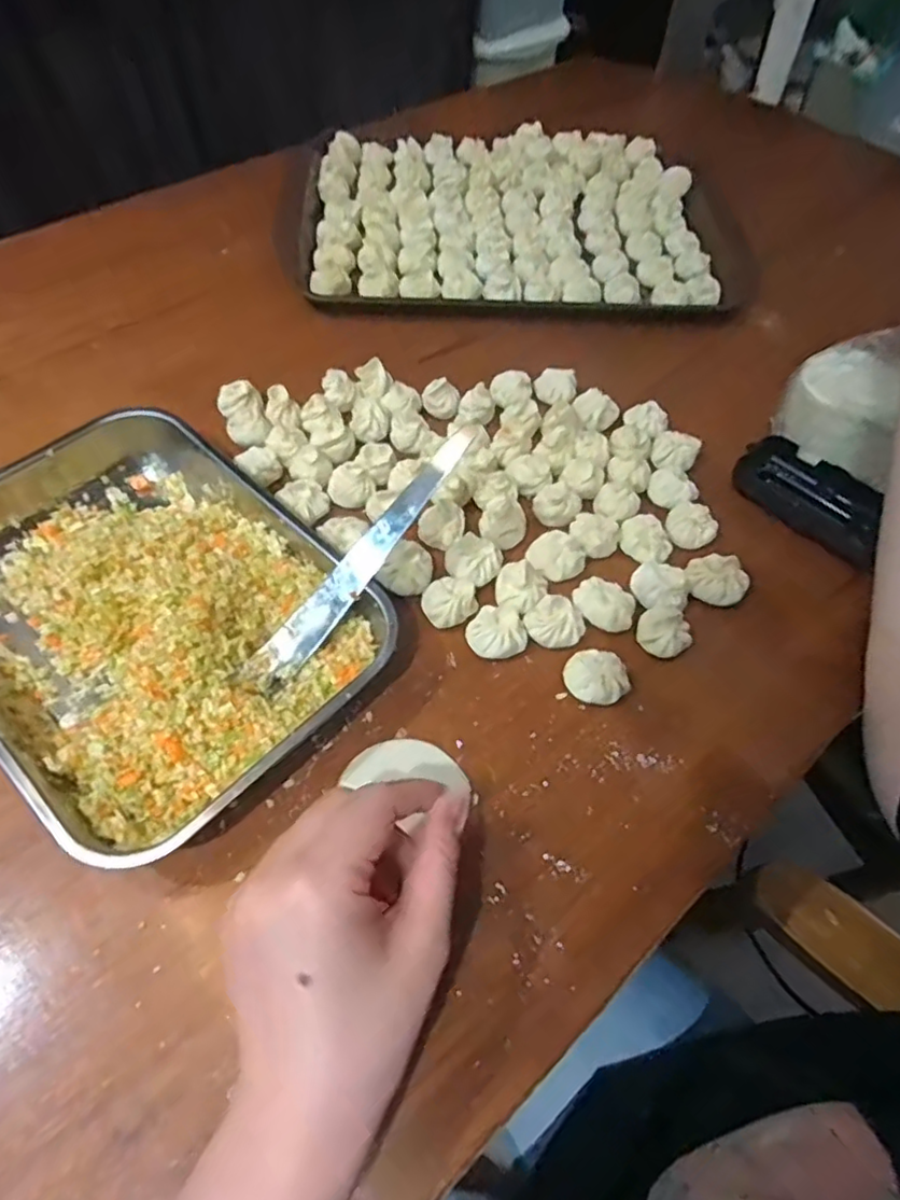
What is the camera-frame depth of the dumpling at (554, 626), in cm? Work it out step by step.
Opposite edges: (523, 621), (584, 621)
Actual span across the view ≈ 3.6 cm
Span in the image = 584 − 523 = 61 px
Focal length ≈ 660 px
Depth = focal length × actual span ÷ span in the image = 660 × 3.6 ÷ 61 = 39.0 cm
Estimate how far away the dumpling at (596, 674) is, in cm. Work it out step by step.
Opposite edges: (562, 678), (629, 678)
Actual span across the view ≈ 3.8 cm
Span in the image = 629 − 562 = 67 px
Depth = focal length × actual span ÷ span in the image = 660 × 3.8 ÷ 67 = 37.4 cm
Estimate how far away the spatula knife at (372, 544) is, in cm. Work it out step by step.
Opposite edges: (473, 438), (254, 683)
Actual span across the view ≈ 18.1 cm
Span in the image = √((473 − 254)² + (683 − 438)²) = 329 px
Depth = focal length × actual span ÷ span in the image = 660 × 18.1 ÷ 329 = 36.3 cm
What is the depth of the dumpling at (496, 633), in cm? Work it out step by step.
Opposite edges: (464, 633), (527, 633)
Actual span across the view ≈ 3.6 cm
Span in the image = 527 − 464 = 63 px
Depth = focal length × actual span ÷ span in the image = 660 × 3.6 ÷ 63 = 37.7 cm
